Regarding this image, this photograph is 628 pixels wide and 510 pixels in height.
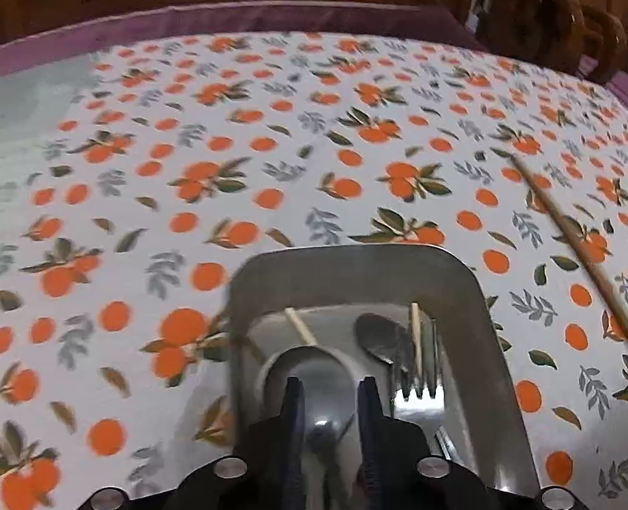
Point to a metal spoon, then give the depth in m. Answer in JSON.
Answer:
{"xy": [325, 420], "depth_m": 0.169}

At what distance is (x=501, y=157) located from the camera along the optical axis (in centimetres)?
35.9

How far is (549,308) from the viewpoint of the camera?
9.83 inches

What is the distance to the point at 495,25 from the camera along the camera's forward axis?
32.65 inches

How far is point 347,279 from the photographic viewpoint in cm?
21.7

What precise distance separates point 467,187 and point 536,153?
0.129 meters

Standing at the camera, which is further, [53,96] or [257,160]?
[53,96]

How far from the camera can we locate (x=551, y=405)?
0.204 m

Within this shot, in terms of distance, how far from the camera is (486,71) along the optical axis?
19.61 inches

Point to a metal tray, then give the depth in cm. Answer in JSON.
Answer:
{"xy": [469, 334], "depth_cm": 20.1}

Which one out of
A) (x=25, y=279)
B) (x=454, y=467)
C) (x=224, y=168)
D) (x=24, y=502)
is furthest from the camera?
(x=224, y=168)

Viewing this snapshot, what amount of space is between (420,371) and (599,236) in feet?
0.783

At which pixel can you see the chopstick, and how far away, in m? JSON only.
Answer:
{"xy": [593, 271], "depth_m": 0.277}

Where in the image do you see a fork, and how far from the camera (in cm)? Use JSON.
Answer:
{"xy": [418, 395], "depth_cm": 20.1}

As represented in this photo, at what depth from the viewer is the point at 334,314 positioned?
0.232 metres

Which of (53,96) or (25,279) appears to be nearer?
(25,279)

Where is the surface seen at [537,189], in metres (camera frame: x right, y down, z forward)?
(0.206, -0.064, 0.333)

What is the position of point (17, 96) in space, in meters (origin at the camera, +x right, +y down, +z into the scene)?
(-0.400, -0.222, 0.410)

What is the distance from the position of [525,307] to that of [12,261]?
0.372 meters

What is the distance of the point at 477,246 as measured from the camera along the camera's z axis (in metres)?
0.281

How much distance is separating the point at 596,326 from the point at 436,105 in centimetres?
28.1
